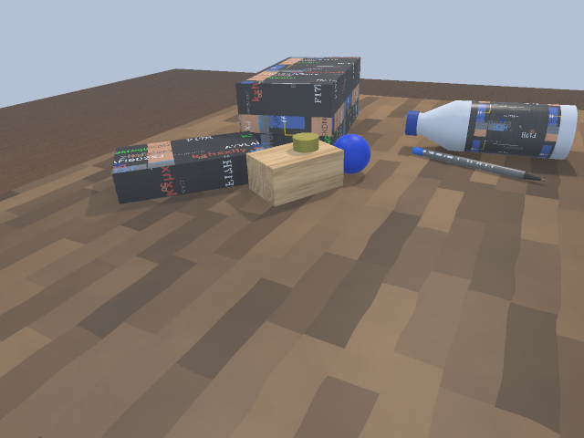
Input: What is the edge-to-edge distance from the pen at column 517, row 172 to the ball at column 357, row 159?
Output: 7.5 cm
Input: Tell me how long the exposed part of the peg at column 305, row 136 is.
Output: 1.3 cm
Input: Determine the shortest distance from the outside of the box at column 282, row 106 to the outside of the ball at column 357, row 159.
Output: 2.4 cm
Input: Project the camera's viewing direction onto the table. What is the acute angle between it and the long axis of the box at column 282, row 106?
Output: 18°
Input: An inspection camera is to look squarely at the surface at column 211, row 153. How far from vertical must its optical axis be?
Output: 0°
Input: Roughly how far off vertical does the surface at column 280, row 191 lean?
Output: 0°
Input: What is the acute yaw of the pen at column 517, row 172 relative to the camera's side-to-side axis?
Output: 45°
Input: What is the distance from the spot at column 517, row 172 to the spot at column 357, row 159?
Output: 16.4 cm
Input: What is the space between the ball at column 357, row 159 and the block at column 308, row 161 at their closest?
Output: 0.7 cm
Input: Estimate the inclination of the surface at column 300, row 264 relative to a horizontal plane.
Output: 0°
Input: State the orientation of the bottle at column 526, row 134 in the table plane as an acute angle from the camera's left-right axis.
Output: 21°
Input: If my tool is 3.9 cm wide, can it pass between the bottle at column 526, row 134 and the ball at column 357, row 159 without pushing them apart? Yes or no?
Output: yes
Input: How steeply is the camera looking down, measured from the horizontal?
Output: 28°
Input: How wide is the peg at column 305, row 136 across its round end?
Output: 2.6 cm
